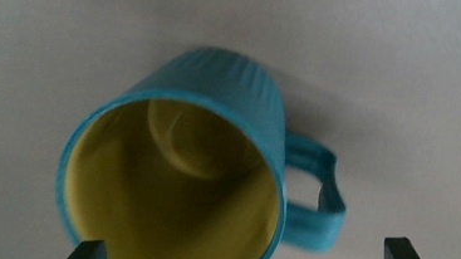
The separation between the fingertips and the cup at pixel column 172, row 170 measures 4.4 in.
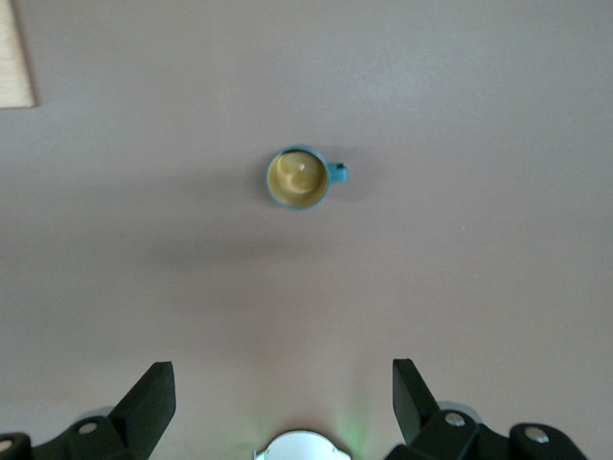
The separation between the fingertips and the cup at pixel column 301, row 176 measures 16.8 in.
